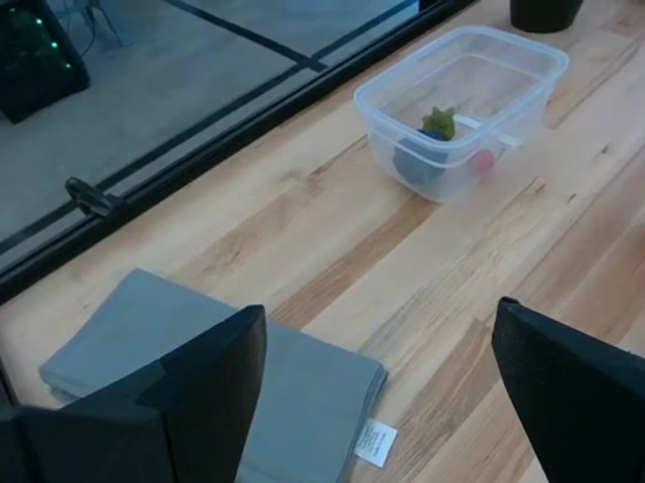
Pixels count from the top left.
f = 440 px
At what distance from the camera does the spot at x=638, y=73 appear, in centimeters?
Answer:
Looks like 47.9 centimeters.
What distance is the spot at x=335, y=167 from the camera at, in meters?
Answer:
It's about 0.454 meters away.
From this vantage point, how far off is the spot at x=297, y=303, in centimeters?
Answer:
I'd say 35.5 centimeters.
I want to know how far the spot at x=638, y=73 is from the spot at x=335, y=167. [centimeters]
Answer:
~36.4 centimeters
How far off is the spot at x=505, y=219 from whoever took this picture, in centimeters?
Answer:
Looks like 37.8 centimeters.
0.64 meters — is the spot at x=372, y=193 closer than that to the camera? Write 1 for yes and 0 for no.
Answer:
1
